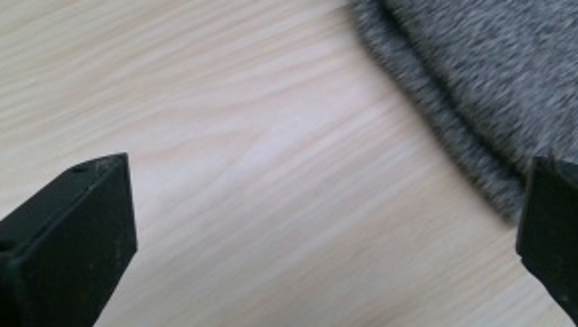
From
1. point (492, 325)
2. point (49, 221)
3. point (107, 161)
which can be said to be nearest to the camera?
point (49, 221)

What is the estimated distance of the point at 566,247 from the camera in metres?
0.082

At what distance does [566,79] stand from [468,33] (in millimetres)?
38

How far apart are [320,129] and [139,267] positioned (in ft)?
0.267

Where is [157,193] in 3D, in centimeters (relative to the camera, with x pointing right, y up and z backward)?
(-4.6, -1.1, -15.3)

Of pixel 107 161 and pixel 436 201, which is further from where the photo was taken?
pixel 436 201

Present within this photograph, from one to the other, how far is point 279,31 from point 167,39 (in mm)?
50

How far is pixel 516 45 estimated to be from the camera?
16.2 centimetres

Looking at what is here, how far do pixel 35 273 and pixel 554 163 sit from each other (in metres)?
0.095

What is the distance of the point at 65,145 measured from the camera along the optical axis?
6.37 inches

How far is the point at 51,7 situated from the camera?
198mm

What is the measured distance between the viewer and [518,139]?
0.145 m

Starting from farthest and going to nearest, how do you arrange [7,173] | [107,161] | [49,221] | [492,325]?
[7,173], [492,325], [107,161], [49,221]

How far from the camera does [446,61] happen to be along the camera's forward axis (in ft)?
0.538

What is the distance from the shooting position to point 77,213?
2.89 inches

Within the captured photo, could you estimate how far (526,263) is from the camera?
0.307 ft

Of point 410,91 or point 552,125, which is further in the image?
point 410,91

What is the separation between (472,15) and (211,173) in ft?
0.389

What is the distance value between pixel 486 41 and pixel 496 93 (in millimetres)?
25

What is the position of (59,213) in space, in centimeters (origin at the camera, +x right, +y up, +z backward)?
(-3.7, -0.8, -7.0)

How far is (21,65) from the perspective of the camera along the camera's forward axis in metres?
0.180

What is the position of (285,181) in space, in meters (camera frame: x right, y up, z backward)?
(-0.001, -0.006, -0.157)

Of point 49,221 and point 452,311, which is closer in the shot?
point 49,221
